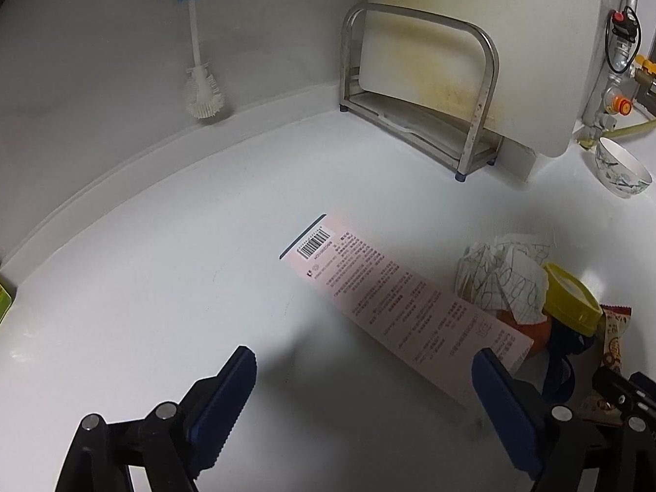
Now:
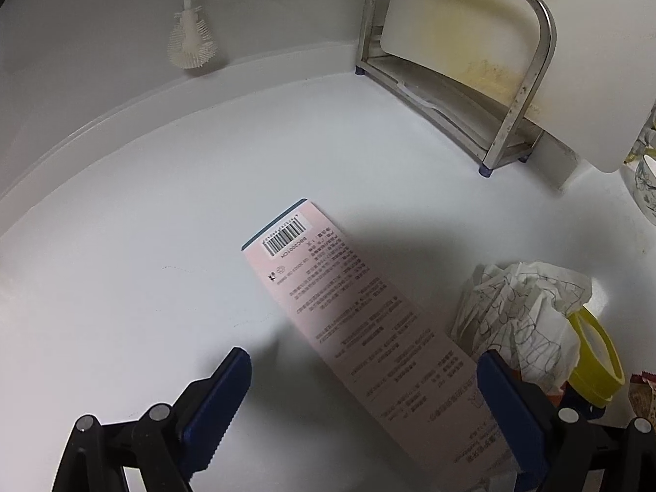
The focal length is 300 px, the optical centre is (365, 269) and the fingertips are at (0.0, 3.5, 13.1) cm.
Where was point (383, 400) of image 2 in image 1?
[412, 348]
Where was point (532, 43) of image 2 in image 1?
[480, 67]
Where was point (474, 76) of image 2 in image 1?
[440, 100]
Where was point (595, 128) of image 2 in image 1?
[539, 125]
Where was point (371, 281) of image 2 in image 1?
[387, 264]
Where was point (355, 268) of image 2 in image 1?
[373, 257]
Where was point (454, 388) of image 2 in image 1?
[463, 327]
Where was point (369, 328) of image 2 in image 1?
[392, 297]
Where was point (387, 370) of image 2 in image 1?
[411, 326]
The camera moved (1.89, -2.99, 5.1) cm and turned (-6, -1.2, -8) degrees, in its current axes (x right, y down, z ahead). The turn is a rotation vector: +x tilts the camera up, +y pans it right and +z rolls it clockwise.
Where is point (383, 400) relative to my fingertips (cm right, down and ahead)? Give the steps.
In image 1: (412, 348)
Lens distortion: too large to triangulate
Estimated depth ≈ 13.9 cm
Right of the camera ≈ 0.9 cm
Down from the camera ≈ 6.5 cm
From the fingertips = (right, down, depth) − fingertips = (0.9, 6.5, 13.9) − (0.0, 3.5, 13.1) = (0.9, 3.0, 0.8) cm
Between the fingers? no
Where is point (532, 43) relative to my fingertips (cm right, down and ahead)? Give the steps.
In image 1: (480, 67)
Lens distortion: too large to triangulate
Estimated depth ≈ 14.3 cm
Right of the camera ≈ 12.0 cm
Down from the camera ≈ -16.2 cm
From the fingertips = (right, down, depth) − fingertips = (12.0, -16.2, 14.3) − (0.0, 3.5, 13.1) = (12.0, -19.7, 1.2) cm
Between the fingers? no
